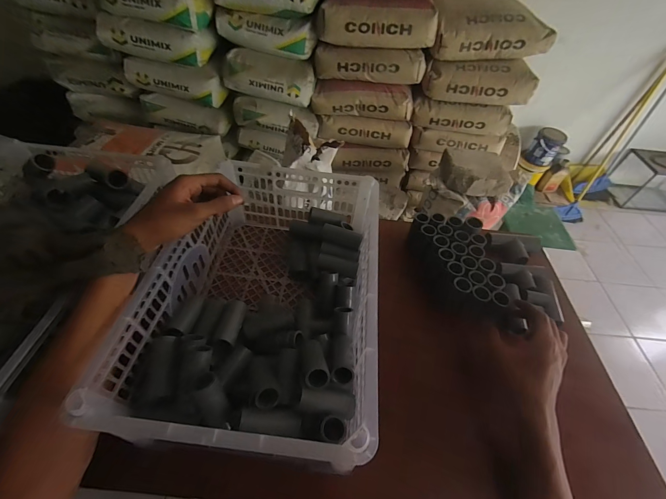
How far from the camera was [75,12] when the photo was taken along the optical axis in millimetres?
1061

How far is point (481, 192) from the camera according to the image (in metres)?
1.05

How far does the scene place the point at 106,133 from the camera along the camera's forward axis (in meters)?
1.13

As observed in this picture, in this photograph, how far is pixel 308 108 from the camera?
125.3 centimetres

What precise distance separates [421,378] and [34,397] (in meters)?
0.45

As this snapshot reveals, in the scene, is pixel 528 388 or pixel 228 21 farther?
pixel 228 21

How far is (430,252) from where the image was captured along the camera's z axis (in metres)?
0.53

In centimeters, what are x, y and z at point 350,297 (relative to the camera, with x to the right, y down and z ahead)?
(2.7, 7.4, 46.3)

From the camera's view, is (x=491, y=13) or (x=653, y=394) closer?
(x=491, y=13)

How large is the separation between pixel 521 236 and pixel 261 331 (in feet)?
1.81

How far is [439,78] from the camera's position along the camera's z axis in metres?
1.14

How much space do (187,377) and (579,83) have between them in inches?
98.47

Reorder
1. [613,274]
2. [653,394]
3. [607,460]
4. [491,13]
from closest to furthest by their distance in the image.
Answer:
[607,460] → [491,13] → [653,394] → [613,274]

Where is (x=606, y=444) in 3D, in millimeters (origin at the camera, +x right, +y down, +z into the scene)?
(402, 287, 442)

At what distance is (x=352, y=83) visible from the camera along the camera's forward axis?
1.16 metres

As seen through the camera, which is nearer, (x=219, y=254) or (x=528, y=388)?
(x=528, y=388)

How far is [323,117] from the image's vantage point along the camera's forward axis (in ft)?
4.14

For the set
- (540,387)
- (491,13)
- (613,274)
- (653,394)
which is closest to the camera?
(540,387)

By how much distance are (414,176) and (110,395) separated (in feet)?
4.62

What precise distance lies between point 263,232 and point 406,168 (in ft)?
3.38

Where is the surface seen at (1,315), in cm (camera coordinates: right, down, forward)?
(-34.5, 6.9, 31.3)

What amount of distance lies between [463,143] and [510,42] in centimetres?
37.2

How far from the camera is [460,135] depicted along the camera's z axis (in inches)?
50.90
